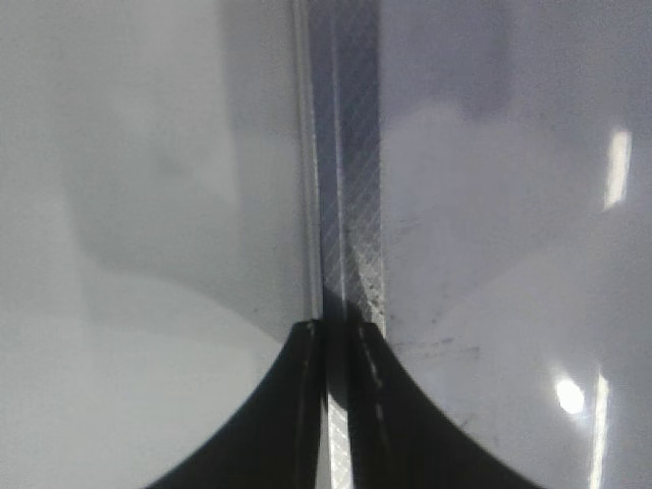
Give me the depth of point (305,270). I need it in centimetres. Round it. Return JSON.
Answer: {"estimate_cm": 13}
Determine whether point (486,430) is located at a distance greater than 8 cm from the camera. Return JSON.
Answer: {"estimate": true}
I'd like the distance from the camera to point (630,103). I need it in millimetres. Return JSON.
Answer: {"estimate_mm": 135}
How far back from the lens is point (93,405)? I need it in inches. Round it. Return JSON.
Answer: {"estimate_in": 5}
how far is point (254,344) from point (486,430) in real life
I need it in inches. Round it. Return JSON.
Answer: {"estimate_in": 3}
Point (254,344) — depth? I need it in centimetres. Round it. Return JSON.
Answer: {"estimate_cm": 13}
